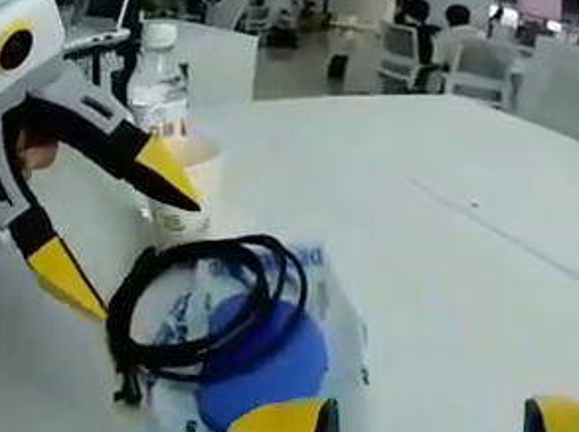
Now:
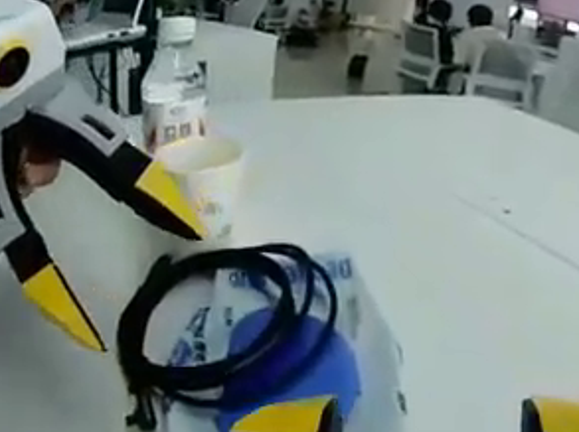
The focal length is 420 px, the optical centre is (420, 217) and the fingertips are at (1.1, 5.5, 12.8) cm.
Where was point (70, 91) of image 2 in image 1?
[67, 76]
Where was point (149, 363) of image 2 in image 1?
[135, 344]
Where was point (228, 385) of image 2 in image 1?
[207, 362]
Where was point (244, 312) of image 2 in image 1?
[221, 298]
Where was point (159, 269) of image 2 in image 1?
[143, 260]
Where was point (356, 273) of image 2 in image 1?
[326, 260]
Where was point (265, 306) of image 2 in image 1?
[241, 292]
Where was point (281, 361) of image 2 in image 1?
[255, 340]
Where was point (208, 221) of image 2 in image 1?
[191, 214]
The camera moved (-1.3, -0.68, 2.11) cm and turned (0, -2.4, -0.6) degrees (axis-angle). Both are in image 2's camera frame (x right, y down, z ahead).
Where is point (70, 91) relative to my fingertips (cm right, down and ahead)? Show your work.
Match in image 1: (67, 76)
Lens distortion: too large to triangulate
Depth: about 17.2 cm
Right of the camera: about -20.5 cm
Down from the camera: about -7.4 cm
Offset = (right, down, depth) - fingertips = (-20.5, -7.4, 17.2) - (1.1, 5.5, 12.8) = (-21.6, -12.9, 4.4) cm
If I closed now, would that point be between the fingertips? no
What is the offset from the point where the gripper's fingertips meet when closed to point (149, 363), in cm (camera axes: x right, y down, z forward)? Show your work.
Match in image 1: (135, 344)
Lens distortion: too large to triangulate
Depth: about 18.6 cm
Right of the camera: about -15.0 cm
Down from the camera: about 8.1 cm
Offset = (right, down, depth) - fingertips = (-15.0, 8.1, 18.6) - (1.1, 5.5, 12.8) = (-16.1, 2.6, 5.8) cm
If I closed now, would that point be between the fingertips? no
